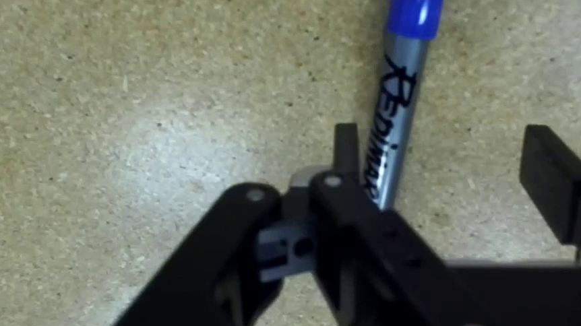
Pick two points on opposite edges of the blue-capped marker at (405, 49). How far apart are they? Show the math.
Actual size ≈ 1.5 cm
Endpoints: (384, 45), (426, 54)
Size in the image = √((426 − 384)² + (54 − 45)²) = 43 px
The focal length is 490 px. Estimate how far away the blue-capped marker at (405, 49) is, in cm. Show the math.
Distance from the camera = focal length × actual size / size in the image = 490 × 1.5 / 43 = 17.1 cm
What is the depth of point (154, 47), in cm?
18.5
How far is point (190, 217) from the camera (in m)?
0.210
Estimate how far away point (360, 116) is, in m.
0.197
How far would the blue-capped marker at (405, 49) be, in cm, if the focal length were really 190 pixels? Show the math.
Distance from the camera = focal length × actual size / size in the image = 190 × 1.5 / 43 = 6.6 cm
